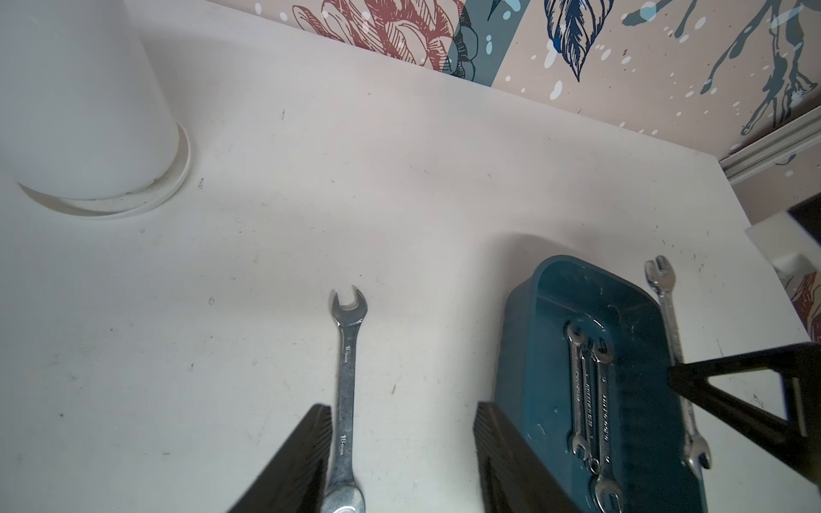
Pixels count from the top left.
[INFO] the loose wrench at (344,377) along-axis distance ahead of gripper: 11.1 centimeters.
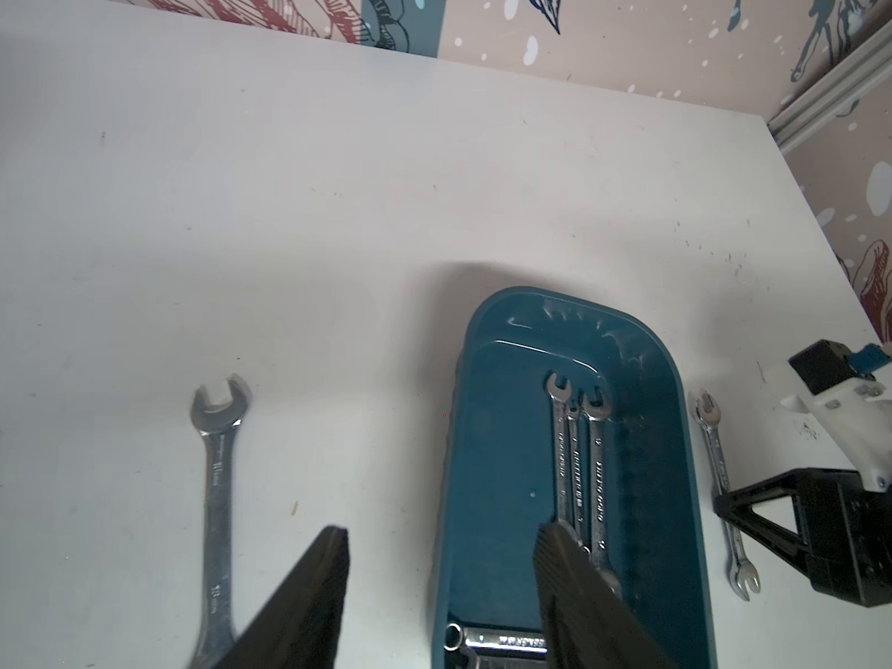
[INFO] the big wrench at (217,492) along-axis distance ahead of gripper: 10.1 centimeters.
